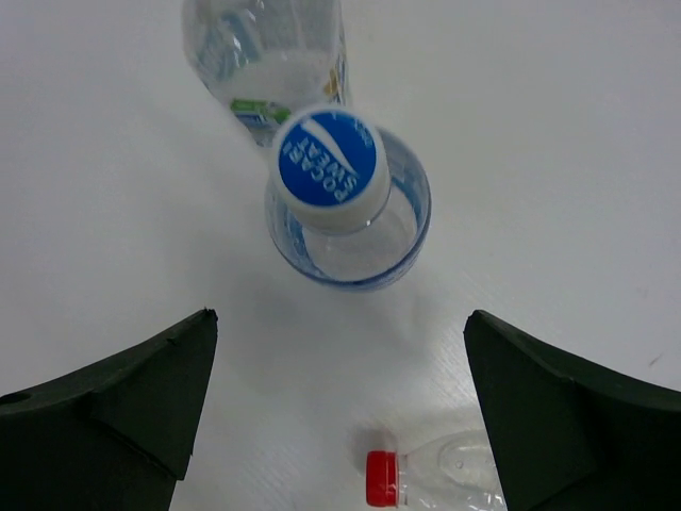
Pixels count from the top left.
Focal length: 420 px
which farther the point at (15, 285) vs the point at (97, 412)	point at (15, 285)
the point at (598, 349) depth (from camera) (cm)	29
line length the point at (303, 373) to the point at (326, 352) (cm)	2
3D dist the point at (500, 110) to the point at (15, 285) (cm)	39
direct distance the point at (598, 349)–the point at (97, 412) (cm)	30
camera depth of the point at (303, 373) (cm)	30
